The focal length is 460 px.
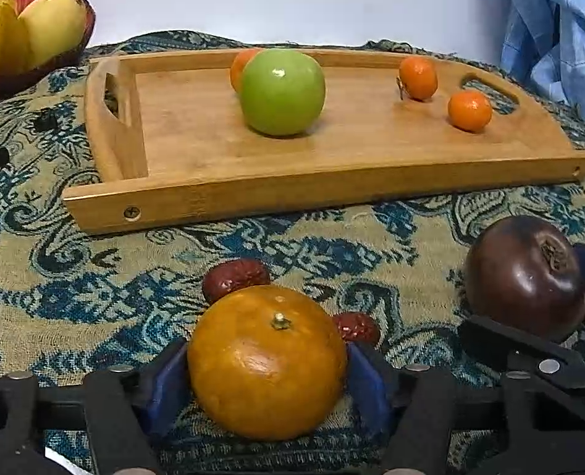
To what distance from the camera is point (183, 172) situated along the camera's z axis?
0.260m

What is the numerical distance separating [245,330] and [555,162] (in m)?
0.282

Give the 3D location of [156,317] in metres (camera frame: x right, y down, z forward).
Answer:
(-0.057, 0.034, 0.187)

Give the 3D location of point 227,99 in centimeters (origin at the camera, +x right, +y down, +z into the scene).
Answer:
(-5.2, -11.2, 36.1)

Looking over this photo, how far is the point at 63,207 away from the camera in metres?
0.236

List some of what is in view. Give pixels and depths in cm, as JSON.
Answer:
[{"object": "large orange", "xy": [269, 360], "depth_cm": 12.9}, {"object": "green apple", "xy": [281, 92], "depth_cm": 28.4}, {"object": "wooden tray", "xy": [212, 191], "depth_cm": 22.3}]

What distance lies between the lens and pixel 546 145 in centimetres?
34.1

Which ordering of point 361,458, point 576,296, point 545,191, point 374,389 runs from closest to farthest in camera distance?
point 374,389 → point 361,458 → point 576,296 → point 545,191

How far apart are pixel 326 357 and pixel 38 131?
293 mm

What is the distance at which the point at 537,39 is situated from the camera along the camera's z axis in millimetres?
753

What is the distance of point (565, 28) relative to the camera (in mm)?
634

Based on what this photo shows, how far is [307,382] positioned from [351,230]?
5.10 inches

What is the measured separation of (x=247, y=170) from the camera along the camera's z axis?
22.9 cm

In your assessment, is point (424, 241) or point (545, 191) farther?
point (545, 191)

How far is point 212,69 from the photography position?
428mm

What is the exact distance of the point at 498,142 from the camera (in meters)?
0.351

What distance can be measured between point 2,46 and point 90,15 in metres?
0.138

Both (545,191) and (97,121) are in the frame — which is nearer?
(97,121)
